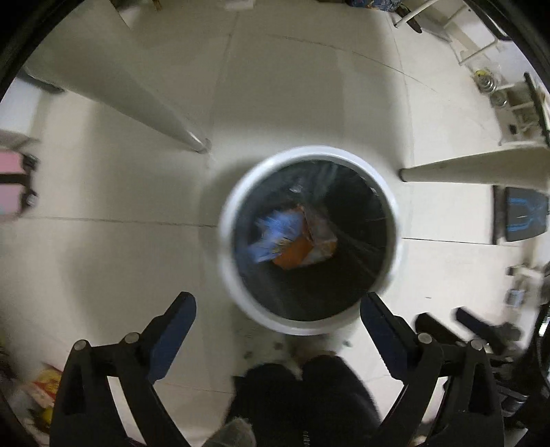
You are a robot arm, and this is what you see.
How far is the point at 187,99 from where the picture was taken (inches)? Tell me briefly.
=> Seen from the camera, the point at 187,99 lies at a depth of 17.2 in.
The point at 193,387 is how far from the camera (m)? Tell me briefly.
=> Seen from the camera, the point at 193,387 lies at a depth of 0.568 m.
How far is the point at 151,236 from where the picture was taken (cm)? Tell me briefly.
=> The distance from the camera to the point at 151,236 is 48.0 cm.
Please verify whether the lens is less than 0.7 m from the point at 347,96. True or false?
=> True.
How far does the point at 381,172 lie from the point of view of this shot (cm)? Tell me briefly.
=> Looking through the camera, the point at 381,172 is about 52.4 cm away.
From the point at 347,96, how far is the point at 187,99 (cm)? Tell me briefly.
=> The straight-line distance between the point at 347,96 and the point at 187,99 is 43.5 cm.
